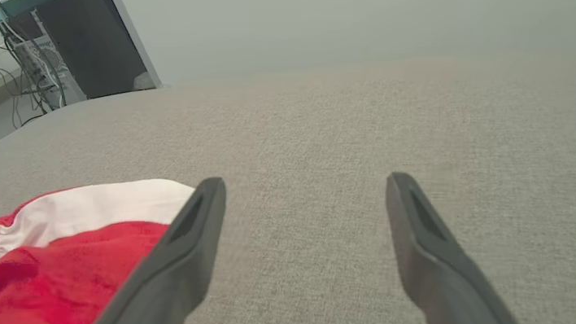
Question: Estimate how far from the lens the point at (60, 156) is.
Answer: About 17.4in.

Question: What's the distance from my viewpoint to the point at (282, 282)?
Answer: About 8.5in.

Question: Which is nearest the camera out of the point at (561, 307) and the point at (97, 120)?
Answer: The point at (561, 307).

Question: Is the gap between the camera and the point at (464, 58) smaller than 10in?
Answer: No.

Question: Roughly how far is the point at (561, 307) from the point at (282, 282) in the actual scene?
Answer: About 5.1in.

Question: Is the point at (112, 222) less than 4in out from the lens?
Answer: No.

Question: How far away from the viewer does the point at (15, 222) sit?
Answer: About 10.7in.

